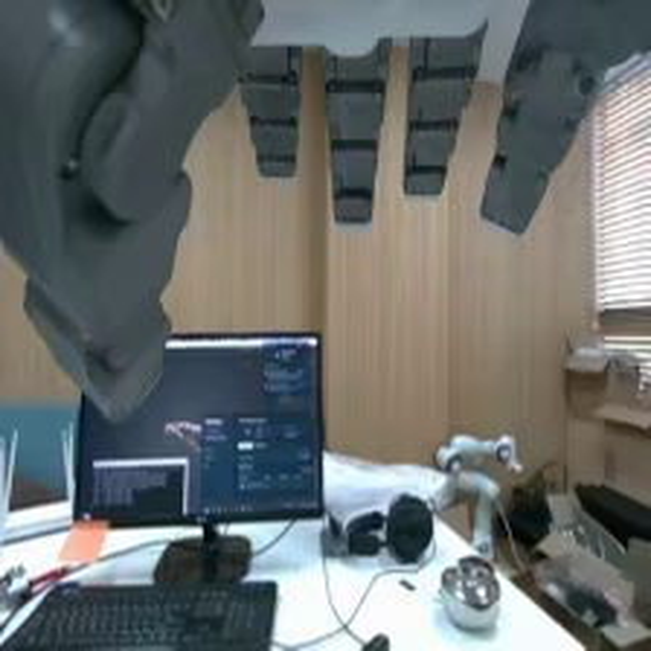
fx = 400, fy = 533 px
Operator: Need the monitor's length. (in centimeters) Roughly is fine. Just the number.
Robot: 55
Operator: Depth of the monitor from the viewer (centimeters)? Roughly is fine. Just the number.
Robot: 92
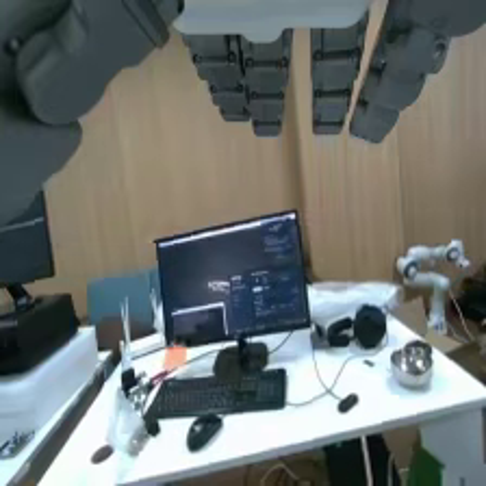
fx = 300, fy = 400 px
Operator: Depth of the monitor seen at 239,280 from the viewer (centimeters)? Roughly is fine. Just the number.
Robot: 111
